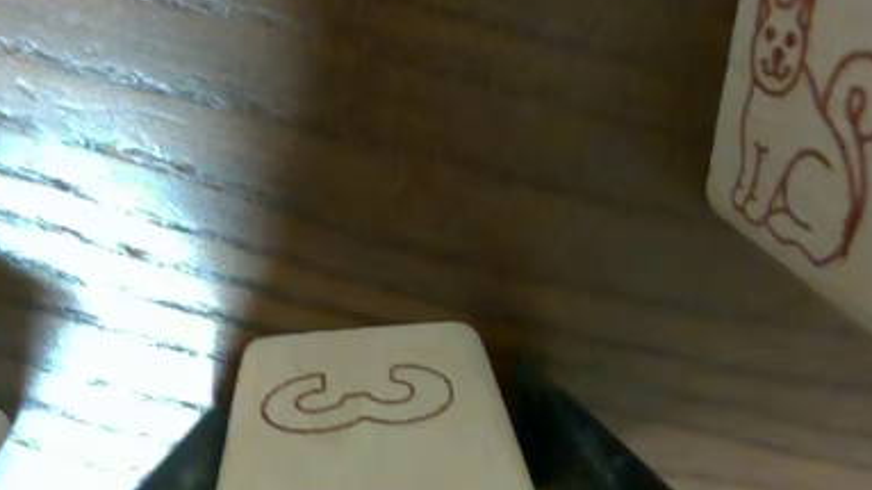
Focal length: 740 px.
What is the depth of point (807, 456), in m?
0.10
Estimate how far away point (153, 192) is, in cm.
8.5
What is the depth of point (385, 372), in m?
0.08
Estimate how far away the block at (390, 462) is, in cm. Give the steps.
Actual size ≈ 2.8 cm
Endpoints: (224, 462), (522, 462)
Size in pixels = 522 - 224 = 298 px
Distance = focal length × actual size / size in pixels = 740 × 2.8 / 298 = 7.0 cm
